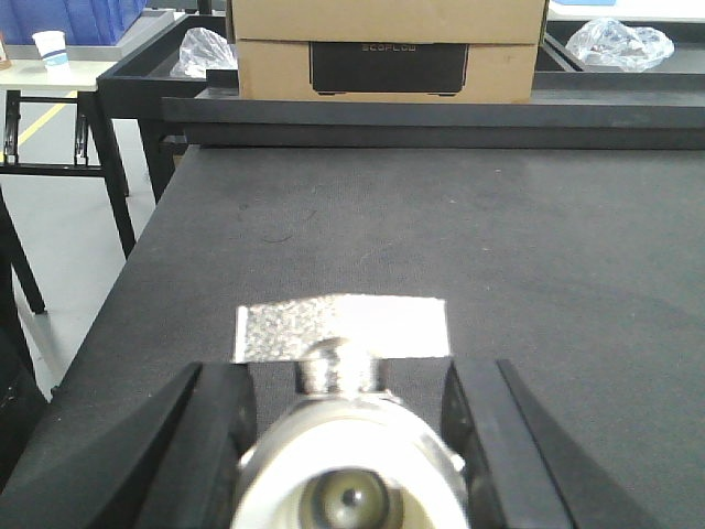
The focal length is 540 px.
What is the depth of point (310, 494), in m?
0.096
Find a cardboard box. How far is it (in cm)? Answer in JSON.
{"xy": [386, 45], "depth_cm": 81.6}
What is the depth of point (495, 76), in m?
0.844
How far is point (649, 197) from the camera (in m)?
0.765
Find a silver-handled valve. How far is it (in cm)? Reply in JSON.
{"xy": [350, 489], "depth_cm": 9.8}
